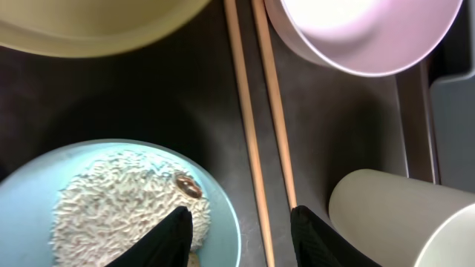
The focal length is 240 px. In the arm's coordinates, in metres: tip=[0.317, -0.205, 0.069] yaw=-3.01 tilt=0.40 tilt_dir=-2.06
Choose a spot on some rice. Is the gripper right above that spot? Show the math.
Rice: pixel (117, 199)
Where the gripper would land: (211, 168)
Gap right in the picture ≈ -0.060 m
Gap up in the picture ≈ -0.015 m
Picture right, in the arm's axes = (cos(yaw), sin(yaw)) = (cos(-3.01), sin(-3.01)) = (-0.991, -0.131)
Picture up, in the arm's axes = (-sin(yaw), cos(yaw)) = (0.131, -0.991)
Move = gap right * picture right + gap up * picture up = -0.060 * (-0.991, -0.131) + (-0.015) * (0.131, -0.991) = (0.057, 0.023) m
New position = tip + move = (0.317, -0.205) + (0.057, 0.023) = (0.374, -0.182) m
Distance to move = sqrt(0.057^2 + 0.023^2) = 0.061 m
Lined up (within 0.02 m)? 0.061 >= 0.02, so no
